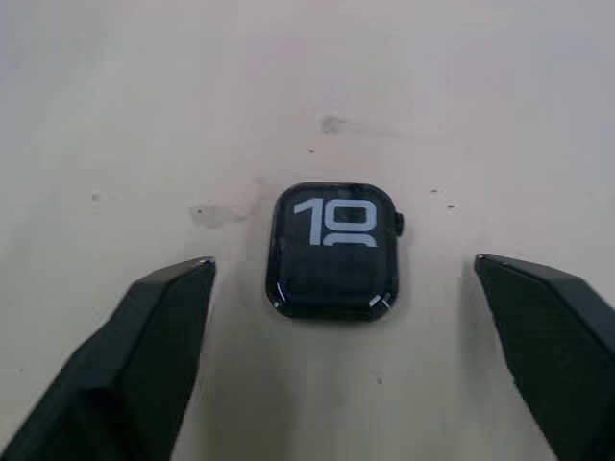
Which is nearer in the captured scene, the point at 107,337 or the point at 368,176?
the point at 107,337

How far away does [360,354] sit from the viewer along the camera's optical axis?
0.323ft

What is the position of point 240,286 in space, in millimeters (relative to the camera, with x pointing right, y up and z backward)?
(-19, -17, -109)

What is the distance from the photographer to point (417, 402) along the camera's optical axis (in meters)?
0.093

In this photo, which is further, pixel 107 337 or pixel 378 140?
pixel 378 140

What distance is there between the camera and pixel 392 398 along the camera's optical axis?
94 millimetres

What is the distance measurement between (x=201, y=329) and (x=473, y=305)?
71 mm

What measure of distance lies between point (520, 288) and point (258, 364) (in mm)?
65

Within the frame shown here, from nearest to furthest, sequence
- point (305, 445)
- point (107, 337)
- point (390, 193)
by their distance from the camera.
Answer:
point (107, 337), point (305, 445), point (390, 193)

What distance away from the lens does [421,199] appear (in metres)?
0.119

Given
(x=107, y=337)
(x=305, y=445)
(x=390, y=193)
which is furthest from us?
(x=390, y=193)

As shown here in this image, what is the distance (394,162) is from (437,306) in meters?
0.050

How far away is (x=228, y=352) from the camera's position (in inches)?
3.93

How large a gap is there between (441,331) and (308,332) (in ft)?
0.115

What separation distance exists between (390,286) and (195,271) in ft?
0.162

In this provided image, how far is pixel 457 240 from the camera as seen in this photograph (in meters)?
0.111

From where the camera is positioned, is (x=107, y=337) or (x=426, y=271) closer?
(x=107, y=337)

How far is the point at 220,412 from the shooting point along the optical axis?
93 millimetres

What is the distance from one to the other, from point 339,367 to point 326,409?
0.035 feet

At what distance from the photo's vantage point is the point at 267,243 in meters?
0.116

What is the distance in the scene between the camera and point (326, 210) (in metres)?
0.109

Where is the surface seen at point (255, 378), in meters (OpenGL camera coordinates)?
(-0.013, -0.038, -0.097)

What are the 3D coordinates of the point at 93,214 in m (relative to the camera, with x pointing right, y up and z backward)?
(-0.072, 0.005, -0.126)
